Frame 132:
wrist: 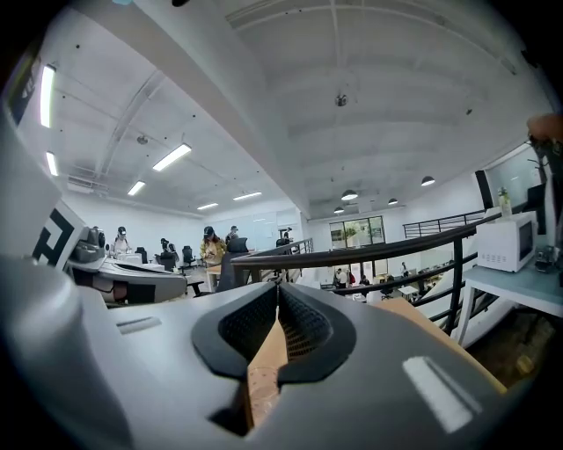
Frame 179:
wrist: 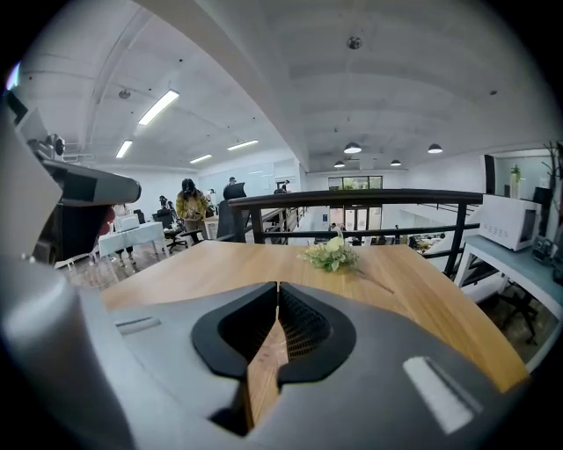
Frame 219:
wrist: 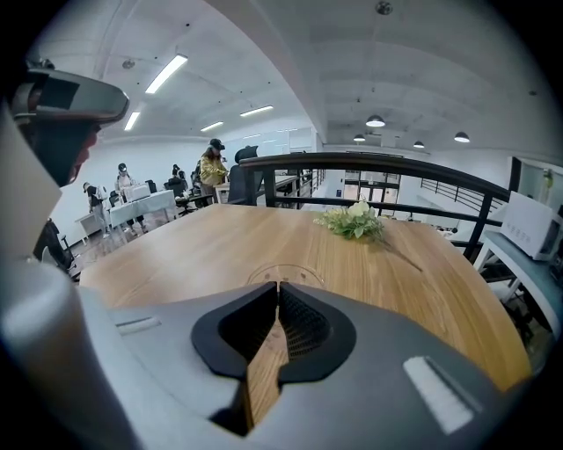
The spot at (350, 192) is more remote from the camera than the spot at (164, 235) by 6.65 m.
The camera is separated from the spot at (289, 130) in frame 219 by 4.78 m.
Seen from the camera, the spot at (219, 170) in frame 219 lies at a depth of 1.93 m.
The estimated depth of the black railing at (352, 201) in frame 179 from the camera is 0.67 m.
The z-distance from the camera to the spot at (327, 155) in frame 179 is 6.31 m.
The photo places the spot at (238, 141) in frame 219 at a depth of 5.54 m.
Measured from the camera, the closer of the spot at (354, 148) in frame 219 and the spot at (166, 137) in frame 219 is the spot at (166, 137) in frame 219.
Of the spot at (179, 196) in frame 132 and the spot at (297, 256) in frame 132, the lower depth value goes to the spot at (297, 256) in frame 132.
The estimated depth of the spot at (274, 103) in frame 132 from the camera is 2.16 m.
